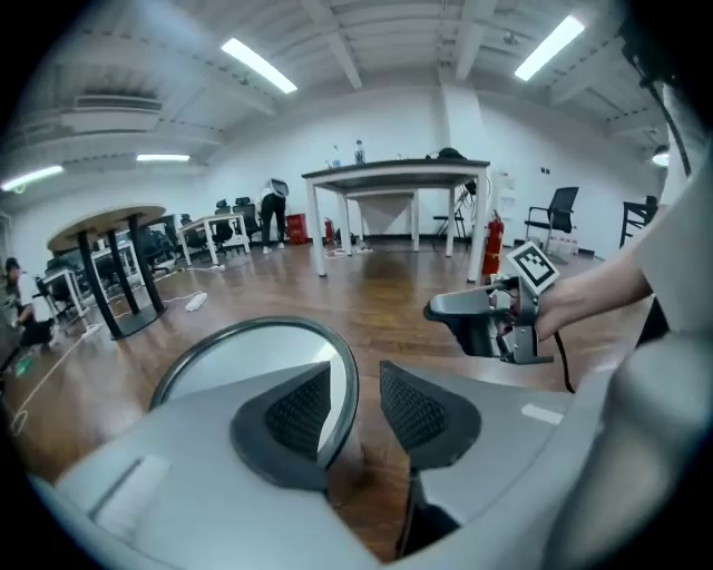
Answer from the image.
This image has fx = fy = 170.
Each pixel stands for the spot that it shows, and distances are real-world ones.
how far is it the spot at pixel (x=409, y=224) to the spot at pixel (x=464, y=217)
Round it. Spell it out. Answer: Ninety-three centimetres.
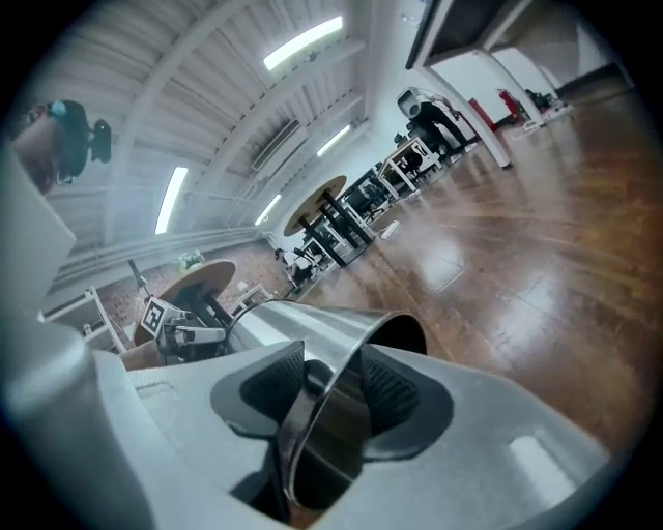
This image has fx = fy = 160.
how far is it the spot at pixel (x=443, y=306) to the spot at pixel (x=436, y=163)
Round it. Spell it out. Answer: Three hundred fifteen centimetres.
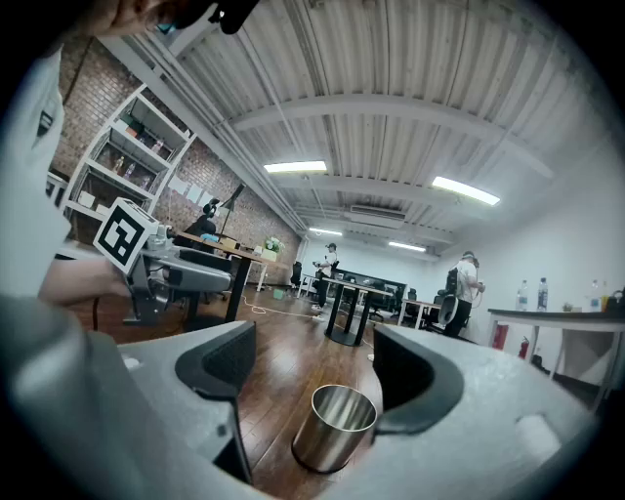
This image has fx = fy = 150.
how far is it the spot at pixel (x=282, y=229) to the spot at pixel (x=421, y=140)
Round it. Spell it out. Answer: Four hundred sixty-eight centimetres.
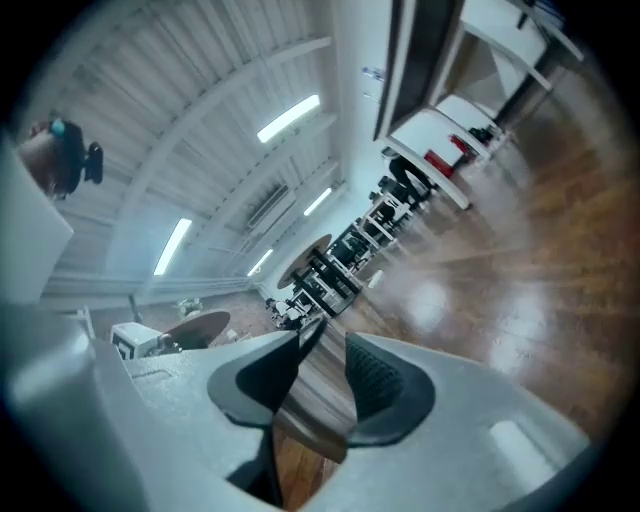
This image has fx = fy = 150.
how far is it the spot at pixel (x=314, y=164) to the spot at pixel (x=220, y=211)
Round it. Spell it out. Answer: Three hundred one centimetres.
